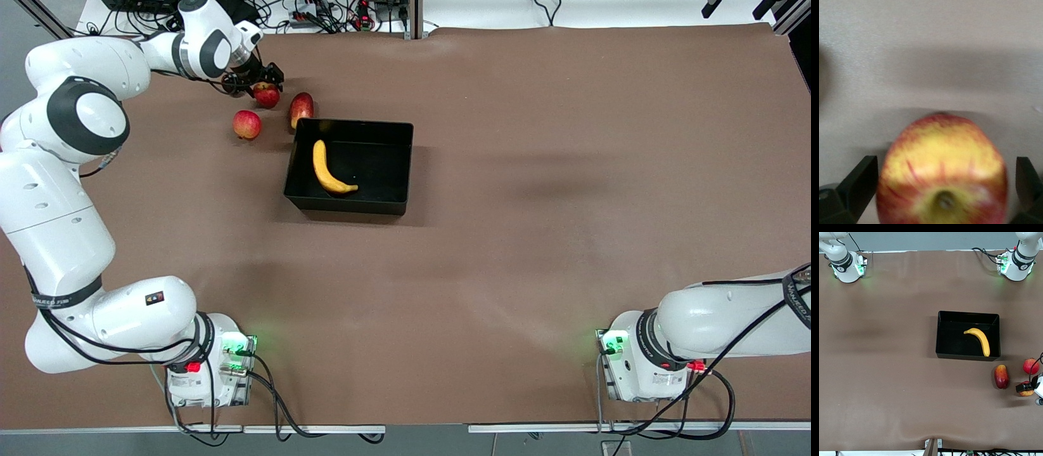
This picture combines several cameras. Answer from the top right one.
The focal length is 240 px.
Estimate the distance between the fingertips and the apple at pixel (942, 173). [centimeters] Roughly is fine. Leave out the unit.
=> 6
